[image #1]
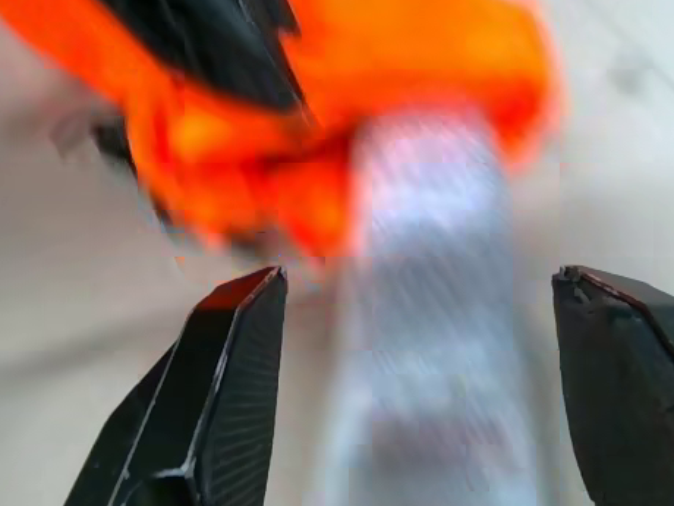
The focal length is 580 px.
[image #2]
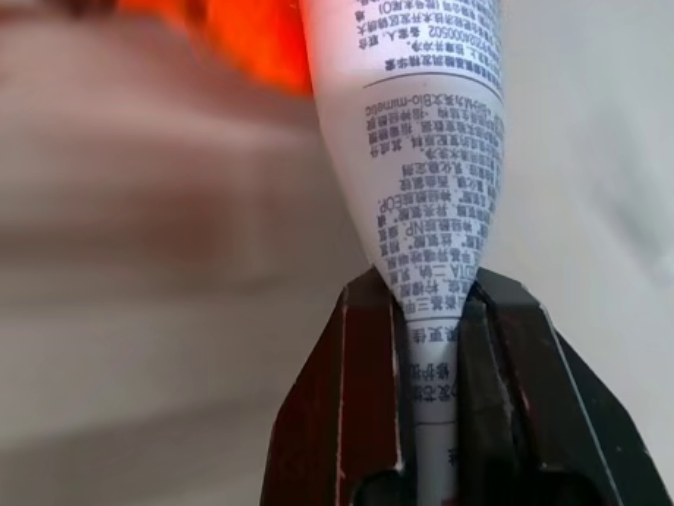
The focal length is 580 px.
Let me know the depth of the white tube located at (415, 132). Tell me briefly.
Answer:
Estimated at 0.080 metres.
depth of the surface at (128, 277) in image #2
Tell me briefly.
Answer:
Roughly 0.115 metres.
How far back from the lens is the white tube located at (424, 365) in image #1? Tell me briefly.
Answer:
About 0.120 metres from the camera.
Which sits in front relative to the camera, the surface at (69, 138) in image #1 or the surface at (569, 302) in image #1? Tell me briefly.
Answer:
Should be the surface at (569, 302) in image #1.
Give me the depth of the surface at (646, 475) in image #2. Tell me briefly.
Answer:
The surface at (646, 475) in image #2 sits about 0.057 metres away.
